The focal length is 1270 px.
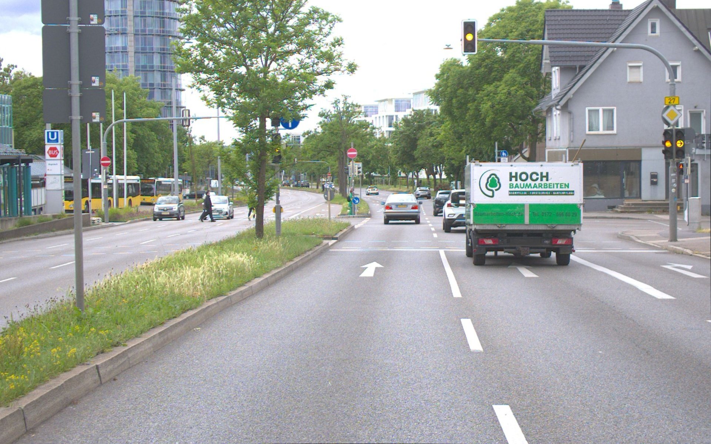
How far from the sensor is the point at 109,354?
10.5m

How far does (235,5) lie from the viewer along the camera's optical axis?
31655mm

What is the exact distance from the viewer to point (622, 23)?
2972 inches

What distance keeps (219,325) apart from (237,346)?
1.95 meters

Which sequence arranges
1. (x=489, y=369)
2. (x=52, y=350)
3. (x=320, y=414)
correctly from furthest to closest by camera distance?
1. (x=489, y=369)
2. (x=52, y=350)
3. (x=320, y=414)

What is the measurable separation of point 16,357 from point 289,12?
23.6 metres

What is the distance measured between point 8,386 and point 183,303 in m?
5.96

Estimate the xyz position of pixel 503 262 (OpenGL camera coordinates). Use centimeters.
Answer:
(292, -88, -2476)

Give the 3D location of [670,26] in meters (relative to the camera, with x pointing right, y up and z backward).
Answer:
(17.75, 10.63, -70.88)

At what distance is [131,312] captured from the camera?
12959mm

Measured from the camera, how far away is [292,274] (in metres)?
22.4

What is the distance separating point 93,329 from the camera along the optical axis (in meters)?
11.3

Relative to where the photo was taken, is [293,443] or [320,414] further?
[320,414]

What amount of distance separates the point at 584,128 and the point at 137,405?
211 ft

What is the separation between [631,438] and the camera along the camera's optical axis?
26.4 ft

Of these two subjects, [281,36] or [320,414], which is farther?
[281,36]

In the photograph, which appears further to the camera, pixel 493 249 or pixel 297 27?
pixel 297 27

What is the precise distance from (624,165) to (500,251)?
180ft

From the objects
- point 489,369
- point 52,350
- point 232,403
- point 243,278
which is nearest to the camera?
point 232,403

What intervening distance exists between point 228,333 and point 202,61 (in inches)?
709

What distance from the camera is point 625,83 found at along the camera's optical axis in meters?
71.1

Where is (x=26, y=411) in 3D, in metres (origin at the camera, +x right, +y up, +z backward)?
(-2.04, -1.20, -7.93)

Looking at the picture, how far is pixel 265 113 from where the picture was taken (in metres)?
29.2
